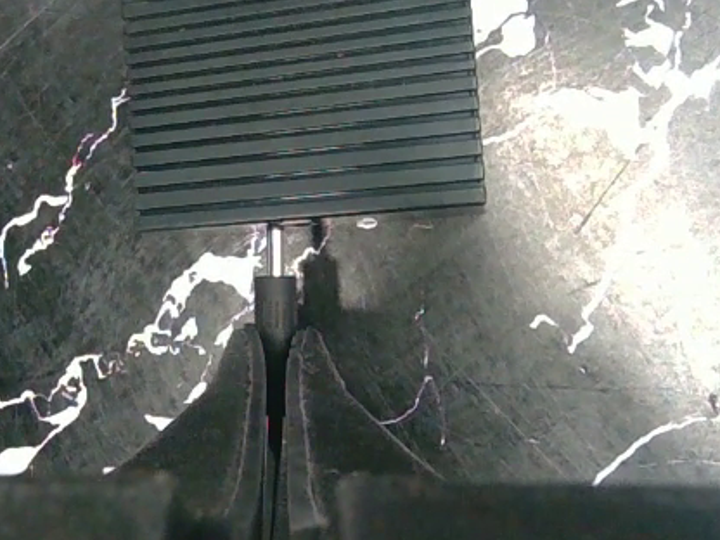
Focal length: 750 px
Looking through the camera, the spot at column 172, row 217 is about 0.132 meters away.
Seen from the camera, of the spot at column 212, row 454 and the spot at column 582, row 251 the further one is the spot at column 582, row 251.
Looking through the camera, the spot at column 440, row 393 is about 0.160 meters away.
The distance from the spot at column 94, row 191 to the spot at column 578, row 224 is 0.106 meters.
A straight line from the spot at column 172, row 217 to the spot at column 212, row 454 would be 0.059 meters long.
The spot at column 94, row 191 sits 0.168 meters from the camera.
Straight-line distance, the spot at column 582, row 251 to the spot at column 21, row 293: 0.126 meters.
